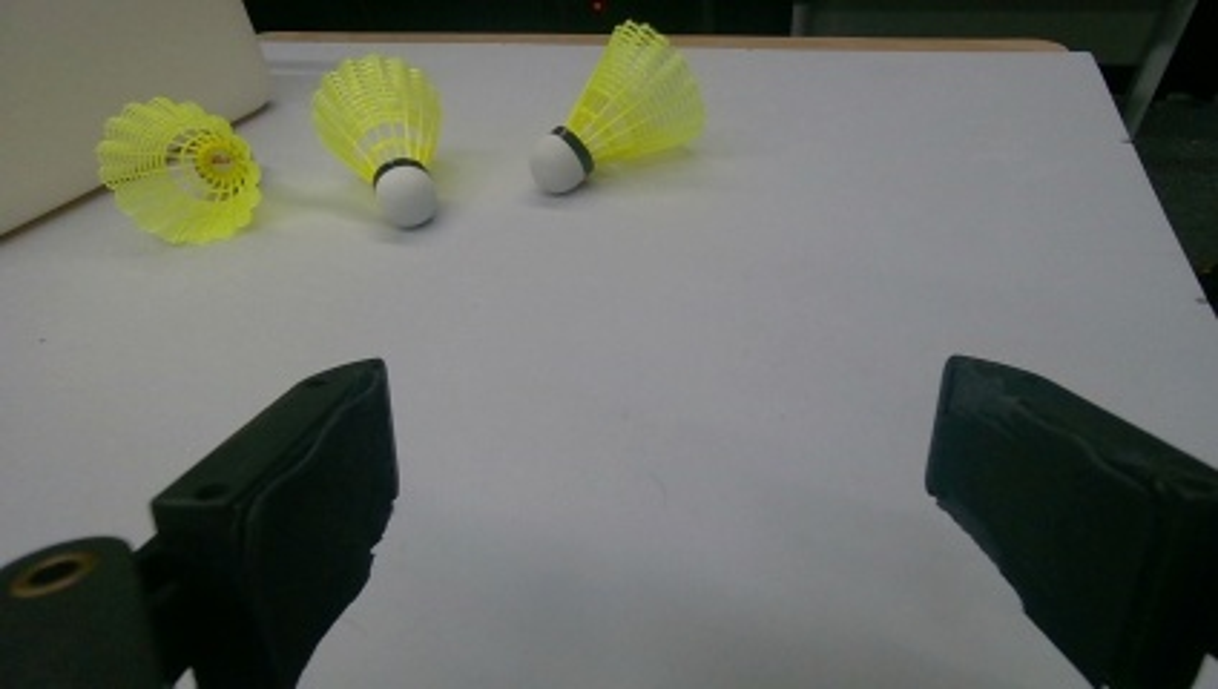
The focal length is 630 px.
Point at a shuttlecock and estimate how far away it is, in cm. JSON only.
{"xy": [377, 96], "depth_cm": 29.0}
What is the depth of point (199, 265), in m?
0.282
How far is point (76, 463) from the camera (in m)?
0.194
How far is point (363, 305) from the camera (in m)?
0.244
